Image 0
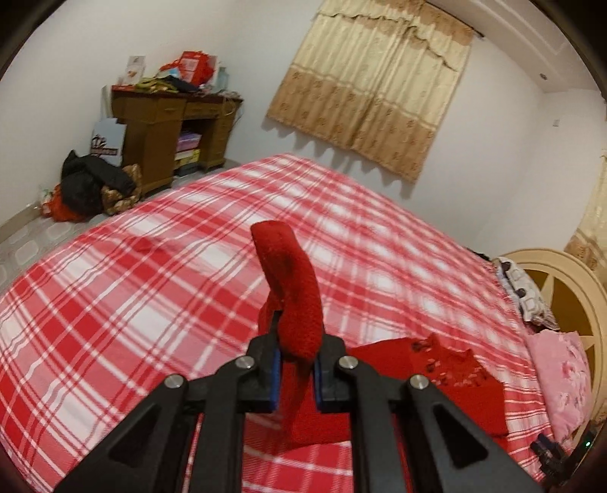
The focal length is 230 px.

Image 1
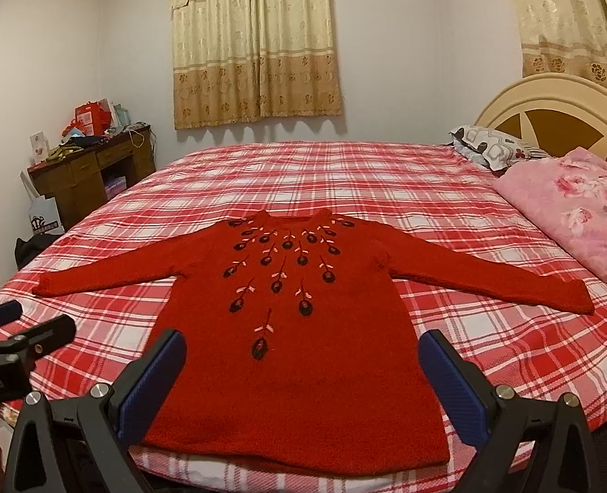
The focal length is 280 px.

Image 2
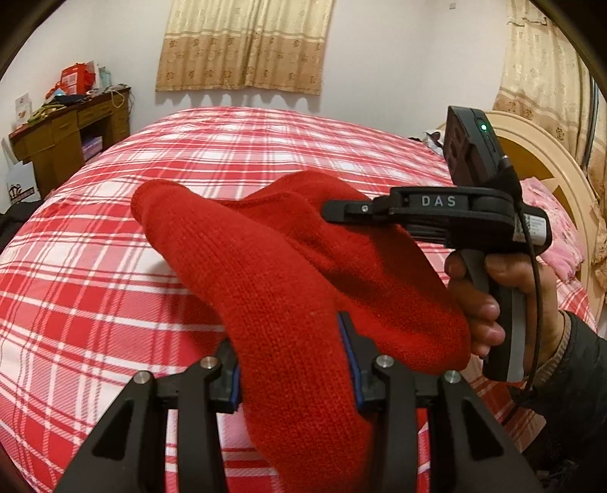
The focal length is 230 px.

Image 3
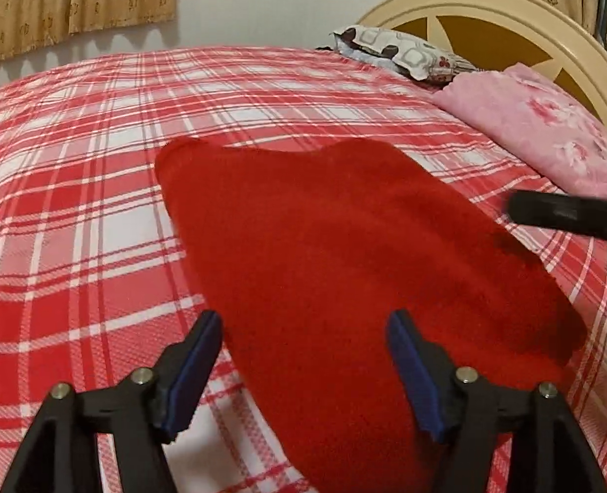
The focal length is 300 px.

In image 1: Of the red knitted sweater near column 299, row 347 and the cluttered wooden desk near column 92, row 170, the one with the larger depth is the cluttered wooden desk.
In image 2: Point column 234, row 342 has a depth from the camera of 8.5 cm.
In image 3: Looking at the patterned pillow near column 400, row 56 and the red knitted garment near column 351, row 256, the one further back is the patterned pillow.
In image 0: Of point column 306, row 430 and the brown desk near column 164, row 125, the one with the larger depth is the brown desk near column 164, row 125.
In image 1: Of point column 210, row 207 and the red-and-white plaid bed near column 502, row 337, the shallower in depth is the red-and-white plaid bed near column 502, row 337.
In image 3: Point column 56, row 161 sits 24.0 cm from the camera.
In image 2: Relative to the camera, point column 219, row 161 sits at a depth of 43.1 cm.
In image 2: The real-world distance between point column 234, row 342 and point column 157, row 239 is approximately 8.9 cm.
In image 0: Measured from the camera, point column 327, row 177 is 105.7 cm away.
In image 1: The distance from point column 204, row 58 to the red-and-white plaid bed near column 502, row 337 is 256.2 cm.
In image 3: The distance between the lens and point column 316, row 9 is 158.0 cm.
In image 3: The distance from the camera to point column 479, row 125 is 56.8 cm.
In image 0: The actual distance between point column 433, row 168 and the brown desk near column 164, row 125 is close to 216.0 cm.
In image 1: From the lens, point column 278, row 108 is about 206.0 cm away.
